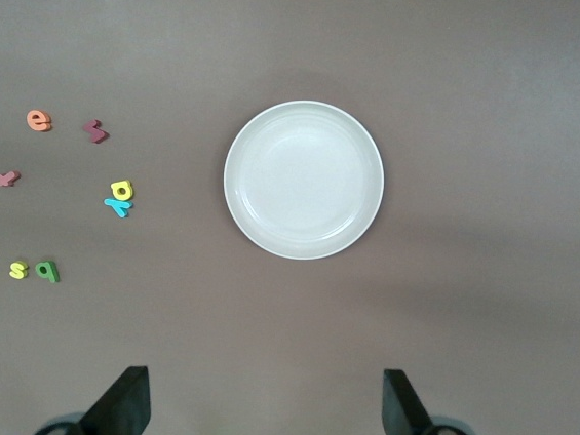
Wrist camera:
- For a grab at the centre of this view, which way would the grab be too far relative to the yellow bowl-and-stem letter, left or right?
= right
- Right or left: which direction should I push the yellow bowl-and-stem letter to widen its gap from the photo's centre line?
= left
